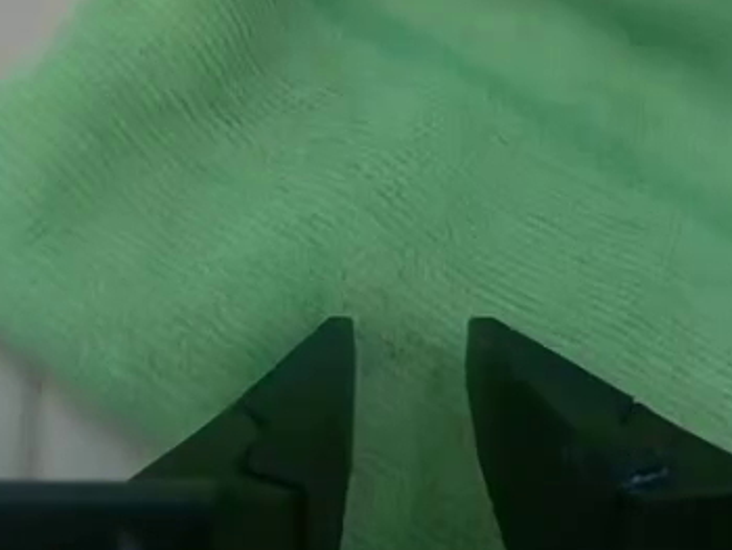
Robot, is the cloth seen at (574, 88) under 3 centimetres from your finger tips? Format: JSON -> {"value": false}
